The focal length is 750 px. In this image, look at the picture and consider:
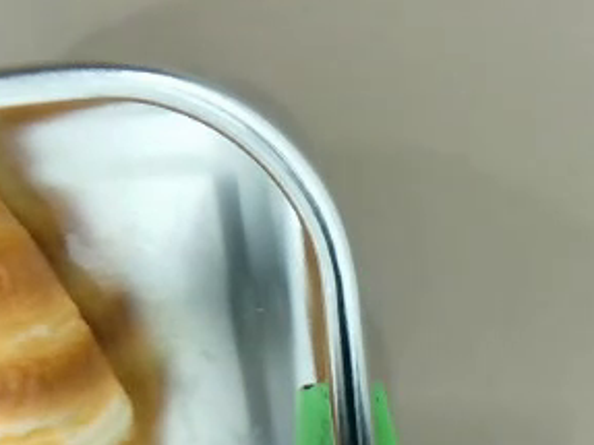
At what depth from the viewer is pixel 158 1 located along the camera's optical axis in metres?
0.161

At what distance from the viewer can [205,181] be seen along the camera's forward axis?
158 mm

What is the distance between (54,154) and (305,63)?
5.8 centimetres

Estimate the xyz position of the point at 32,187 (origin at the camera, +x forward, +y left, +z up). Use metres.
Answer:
(0.161, 0.059, 0.008)

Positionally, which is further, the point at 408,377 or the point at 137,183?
the point at 408,377

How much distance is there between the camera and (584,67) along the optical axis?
151 millimetres

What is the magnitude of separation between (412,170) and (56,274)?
84 millimetres

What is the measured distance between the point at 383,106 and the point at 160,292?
0.065 metres

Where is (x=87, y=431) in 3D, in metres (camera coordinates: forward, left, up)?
(0.162, 0.048, -0.047)

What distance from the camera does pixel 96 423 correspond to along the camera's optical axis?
0.164 meters

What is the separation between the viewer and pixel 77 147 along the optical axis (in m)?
0.157

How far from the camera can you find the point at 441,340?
0.181 meters

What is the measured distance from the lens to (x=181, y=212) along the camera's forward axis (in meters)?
0.161

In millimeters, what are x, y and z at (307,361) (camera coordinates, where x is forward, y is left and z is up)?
(175, -2, -33)

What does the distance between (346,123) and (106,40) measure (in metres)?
0.058

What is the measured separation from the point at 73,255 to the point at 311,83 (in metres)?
0.066

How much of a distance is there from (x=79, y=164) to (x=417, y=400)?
0.334 ft

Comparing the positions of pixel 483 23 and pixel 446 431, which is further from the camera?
pixel 446 431

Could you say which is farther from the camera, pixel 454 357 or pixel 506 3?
pixel 454 357

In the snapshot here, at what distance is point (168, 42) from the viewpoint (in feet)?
0.539

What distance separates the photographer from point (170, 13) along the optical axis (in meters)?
0.162
